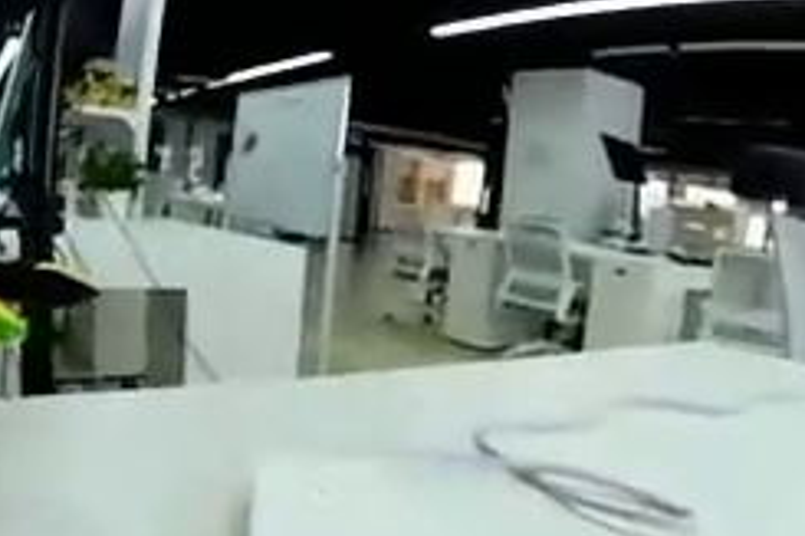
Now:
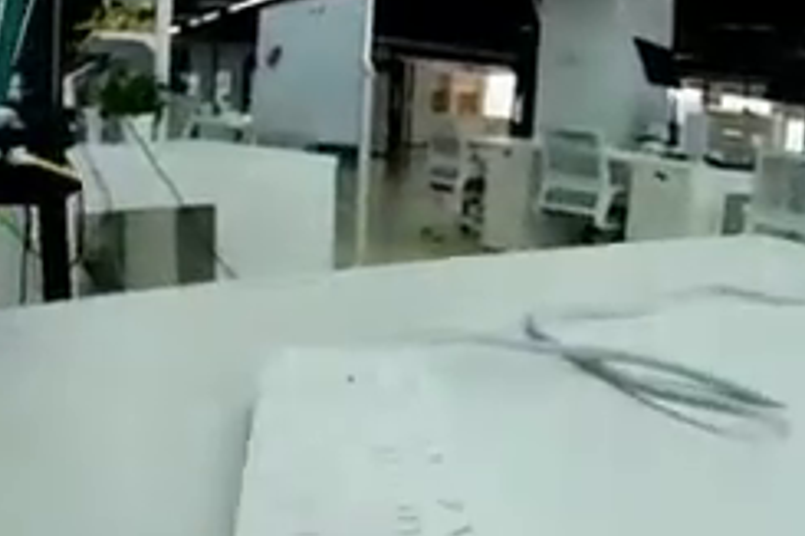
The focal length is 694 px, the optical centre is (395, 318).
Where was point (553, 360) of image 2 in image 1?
[496, 471]
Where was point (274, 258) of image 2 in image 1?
[243, 347]
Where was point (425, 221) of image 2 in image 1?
[388, 308]
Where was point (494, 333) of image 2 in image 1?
[446, 446]
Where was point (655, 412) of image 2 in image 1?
[581, 520]
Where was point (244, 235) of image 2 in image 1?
[215, 321]
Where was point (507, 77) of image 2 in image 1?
[476, 165]
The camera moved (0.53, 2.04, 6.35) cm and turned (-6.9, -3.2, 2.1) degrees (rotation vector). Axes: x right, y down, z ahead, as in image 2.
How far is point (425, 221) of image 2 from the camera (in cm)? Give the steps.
Match in image 1: (388, 308)
Lens distortion: small
With the camera's turn undone = (388, 308) rotated by (6.9, 3.2, -2.1) degrees = (425, 223)
Disparity in y = 223 − 221 = 2 px, too small to triangulate
Estimated depth ≈ 490.6 cm
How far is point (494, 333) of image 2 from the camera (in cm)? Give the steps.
Match in image 1: (446, 446)
Lens distortion: small
With the camera's turn undone = (446, 446) rotated by (6.9, 3.2, -2.1) degrees = (487, 359)
Disparity in y = 359 − 333 = 26 px
Pixels from centre = 359 − 318 = 41 px
Depth = (focal length × move down − pixels from centre × move ahead) / disparity = (694 × 2.04 − 41 × 6.35) / 26 = (1415.76 − 260.35) / 26 = 1155.41 / 26 = 44.4 cm
